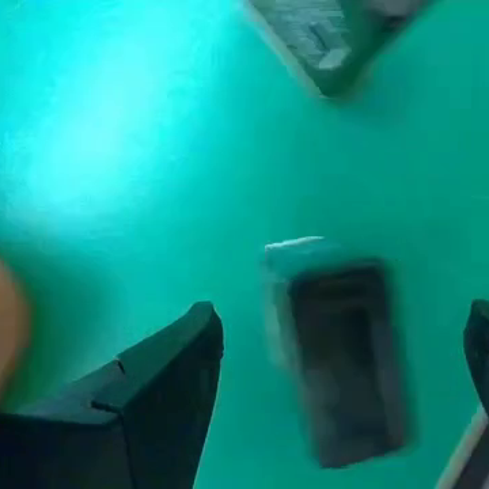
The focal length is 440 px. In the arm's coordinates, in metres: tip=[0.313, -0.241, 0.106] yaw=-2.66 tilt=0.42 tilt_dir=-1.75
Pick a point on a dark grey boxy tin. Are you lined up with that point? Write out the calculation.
Dark grey boxy tin: at (337, 356)
Going straight down, the gripper lands at: (330, 318)
Offset right in the picture ≈ 0.002 m
Offset up in the picture ≈ -0.010 m
Picture right, in the arm's axes = (cos(yaw), sin(yaw)) = (cos(-2.66), sin(-2.66)) = (-0.886, -0.463)
Picture up, in the arm's axes = (-sin(yaw), cos(yaw)) = (0.463, -0.886)
Move = offset right × picture right + offset up × picture up = 0.002 × (-0.886, -0.463) + (-0.010) × (0.463, -0.886) = (-0.006, 0.008) m
New position = tip + move = (0.313, -0.241) + (-0.006, 0.008) = (0.307, -0.233) m
Length of the move = √((-0.006)² + 0.008²) = 0.010 m
Lined up (within 0.02 m)? 0.010 < 0.02, so yes
